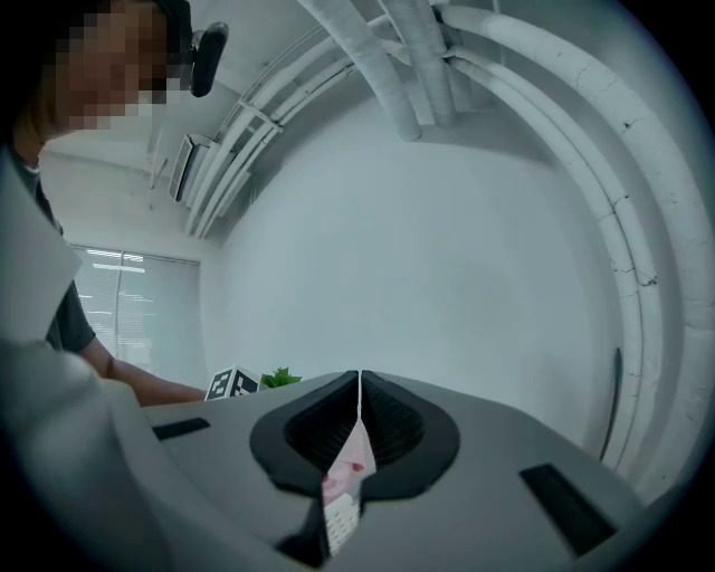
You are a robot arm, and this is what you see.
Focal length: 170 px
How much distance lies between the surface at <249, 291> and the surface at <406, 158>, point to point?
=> 158.3 centimeters
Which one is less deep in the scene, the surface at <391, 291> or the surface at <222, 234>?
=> the surface at <391, 291>
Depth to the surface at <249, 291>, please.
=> 140.5 centimeters
